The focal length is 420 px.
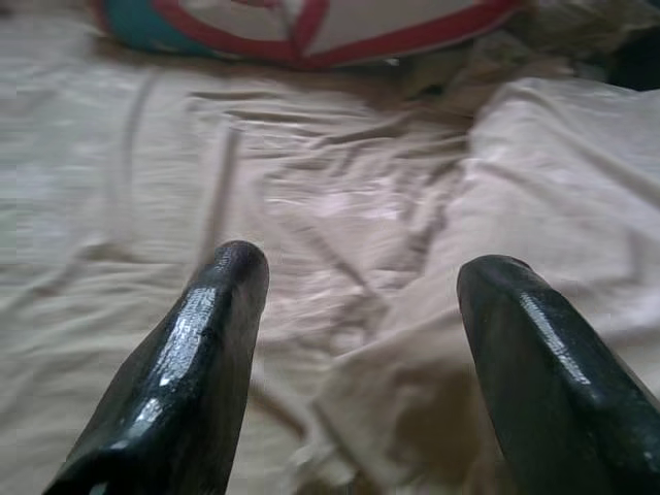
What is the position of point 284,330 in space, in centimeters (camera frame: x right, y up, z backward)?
(-4.3, -7.3, -37.0)

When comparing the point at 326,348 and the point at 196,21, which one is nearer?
the point at 326,348

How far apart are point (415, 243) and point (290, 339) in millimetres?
192

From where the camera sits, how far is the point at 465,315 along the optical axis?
0.105 metres

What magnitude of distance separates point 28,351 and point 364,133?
0.527 m

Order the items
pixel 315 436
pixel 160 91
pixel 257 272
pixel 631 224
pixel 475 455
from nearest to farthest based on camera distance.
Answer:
pixel 257 272 < pixel 475 455 < pixel 315 436 < pixel 631 224 < pixel 160 91

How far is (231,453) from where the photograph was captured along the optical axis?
0.243 feet

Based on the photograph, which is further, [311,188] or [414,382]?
[311,188]

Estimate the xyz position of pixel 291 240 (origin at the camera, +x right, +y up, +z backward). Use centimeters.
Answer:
(-4.7, 0.8, -47.5)

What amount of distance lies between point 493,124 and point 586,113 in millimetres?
112

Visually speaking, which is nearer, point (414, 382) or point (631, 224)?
point (414, 382)

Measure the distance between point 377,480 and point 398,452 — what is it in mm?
22

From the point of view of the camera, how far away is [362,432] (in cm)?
27.9

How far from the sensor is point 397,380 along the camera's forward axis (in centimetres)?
27.5

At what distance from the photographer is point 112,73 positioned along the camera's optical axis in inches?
32.04

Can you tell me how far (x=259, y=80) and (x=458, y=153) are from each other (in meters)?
0.412

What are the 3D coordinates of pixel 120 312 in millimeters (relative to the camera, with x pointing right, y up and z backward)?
(-196, -60, -382)

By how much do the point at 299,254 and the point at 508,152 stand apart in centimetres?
26.3

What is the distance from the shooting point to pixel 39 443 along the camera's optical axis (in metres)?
0.291

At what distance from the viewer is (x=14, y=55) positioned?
0.845 metres

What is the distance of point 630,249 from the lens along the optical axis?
0.323m

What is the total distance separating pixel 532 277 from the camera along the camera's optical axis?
83 millimetres

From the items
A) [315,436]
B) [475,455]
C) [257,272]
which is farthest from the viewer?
[315,436]
